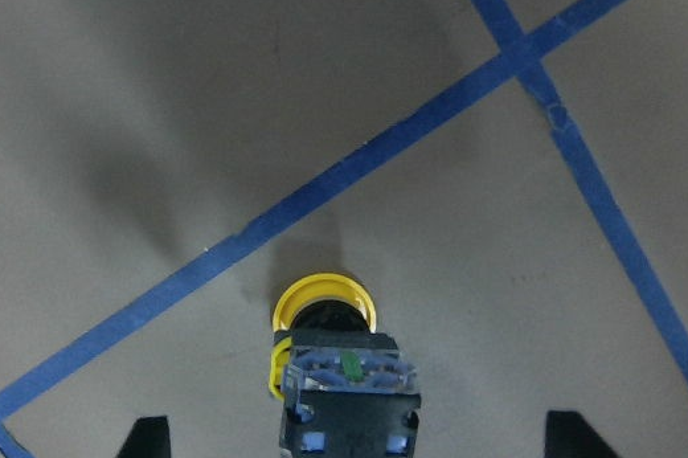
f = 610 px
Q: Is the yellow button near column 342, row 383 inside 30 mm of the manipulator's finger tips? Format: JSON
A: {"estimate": true}
